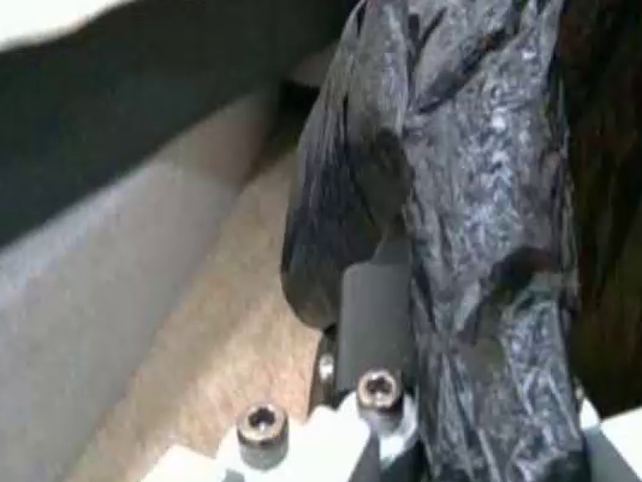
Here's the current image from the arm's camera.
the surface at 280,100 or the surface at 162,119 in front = The surface at 162,119.
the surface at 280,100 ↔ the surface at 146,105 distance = 0.61 m.
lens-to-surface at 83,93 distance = 0.45 m.
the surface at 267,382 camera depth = 0.63 m.
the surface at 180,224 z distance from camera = 0.66 m.
